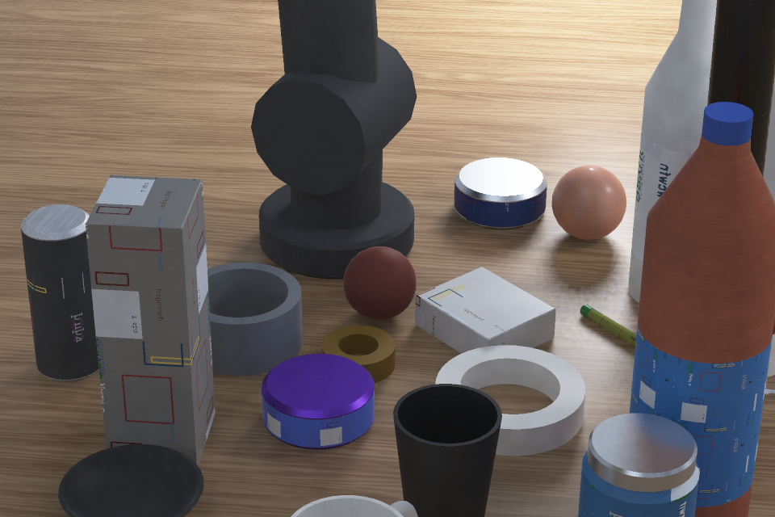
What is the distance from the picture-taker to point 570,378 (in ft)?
4.367

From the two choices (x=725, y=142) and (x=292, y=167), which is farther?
(x=292, y=167)

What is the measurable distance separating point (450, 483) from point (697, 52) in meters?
0.429

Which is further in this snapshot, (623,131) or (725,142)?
(623,131)

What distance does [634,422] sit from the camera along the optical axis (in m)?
1.114

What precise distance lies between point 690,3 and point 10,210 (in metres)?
0.658

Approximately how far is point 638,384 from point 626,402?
191 millimetres

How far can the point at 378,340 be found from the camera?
4.547 feet

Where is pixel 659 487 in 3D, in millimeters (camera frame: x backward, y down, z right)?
(-1071, 141, 167)

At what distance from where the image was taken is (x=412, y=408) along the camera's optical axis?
1.180 m

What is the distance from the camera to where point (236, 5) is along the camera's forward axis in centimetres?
205.9

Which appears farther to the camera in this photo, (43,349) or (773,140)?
(43,349)

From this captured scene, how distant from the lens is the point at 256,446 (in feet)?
4.245

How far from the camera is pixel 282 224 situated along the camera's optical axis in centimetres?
151.9

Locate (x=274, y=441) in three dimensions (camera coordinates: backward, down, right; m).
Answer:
(-1.299, 0.137, -0.084)

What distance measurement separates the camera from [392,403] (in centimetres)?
134.3

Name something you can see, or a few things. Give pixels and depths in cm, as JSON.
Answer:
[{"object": "jar", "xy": [639, 468], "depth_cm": 107.1}]

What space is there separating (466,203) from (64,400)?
0.431m
